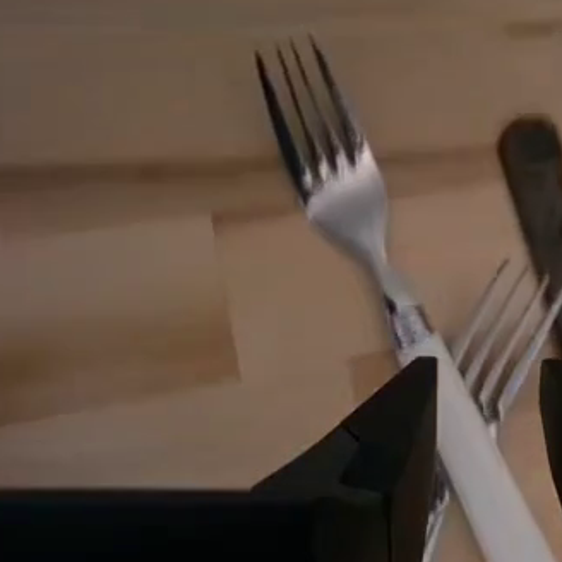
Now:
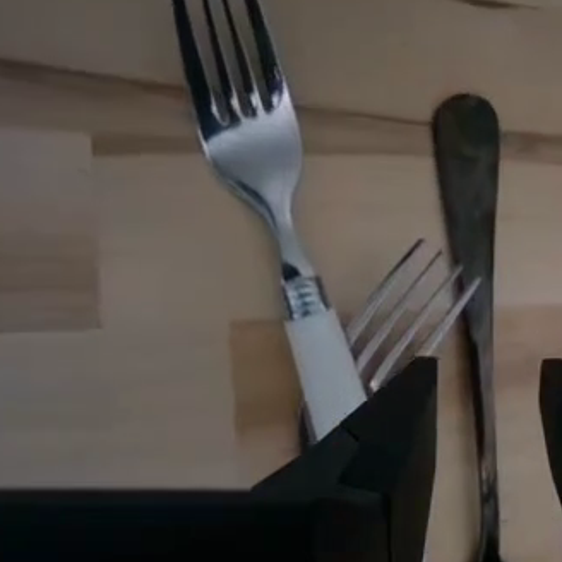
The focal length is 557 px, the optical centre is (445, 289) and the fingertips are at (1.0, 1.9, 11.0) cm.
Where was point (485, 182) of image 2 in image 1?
[556, 194]
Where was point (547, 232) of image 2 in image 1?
out of view
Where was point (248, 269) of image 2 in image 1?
[355, 310]
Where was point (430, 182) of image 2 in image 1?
[506, 204]
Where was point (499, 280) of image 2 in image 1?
out of view
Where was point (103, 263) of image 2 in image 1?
[234, 322]
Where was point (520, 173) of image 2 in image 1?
out of view
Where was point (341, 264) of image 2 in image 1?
[441, 290]
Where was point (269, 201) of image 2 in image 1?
[366, 247]
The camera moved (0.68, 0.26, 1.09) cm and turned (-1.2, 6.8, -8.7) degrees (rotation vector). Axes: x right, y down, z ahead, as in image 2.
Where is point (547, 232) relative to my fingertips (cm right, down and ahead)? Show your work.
Match in image 1: out of view, so can't triangulate
Depth ≈ 17.4 cm
Right of the camera = (x − centre x) × depth ÷ focal length = (547 − 445) × 17.4 ÷ 557 = 3.2 cm
Down from the camera = (y − centre y) × depth ÷ focal length = (232 − 289) × 17.4 ÷ 557 = -1.8 cm
Offset = (right, down, depth) − fingertips = (3.2, -1.8, 17.4) − (1.0, 1.9, 11.0) = (2.2, -3.7, 6.4) cm
Is that point where the fingertips would close? no
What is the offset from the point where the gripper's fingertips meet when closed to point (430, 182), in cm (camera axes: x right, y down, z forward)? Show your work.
Match in image 1: (506, 204)
Lens distortion: small
Without the rotation = (506, 204) rotated by (1.2, -6.8, 8.7) degrees = (453, 198)
Parallax in x = 453 − 430 = 23 px
Pixels from centre = 453 − 445 = 8 px
Depth = (focal length × move right − pixels from centre × move ahead) ÷ parallax = (557 × 0.68 − 8 × 1.09) ÷ 23 = (378.76 − 8.72) ÷ 23 = 370.04 ÷ 23 = 16.1 cm
Right of the camera = (x − centre x) × depth ÷ focal length = (430 − 445) × 16.1 ÷ 557 = -0.4 cm
Down from the camera = (y − centre y) × depth ÷ focal length = (182 − 289) × 16.1 ÷ 557 = -3.1 cm
Offset = (right, down, depth) − fingertips = (-0.4, -3.1, 16.1) − (1.0, 1.9, 11.0) = (-1.4, -5.0, 5.1) cm
Is that point where the fingertips would close? no
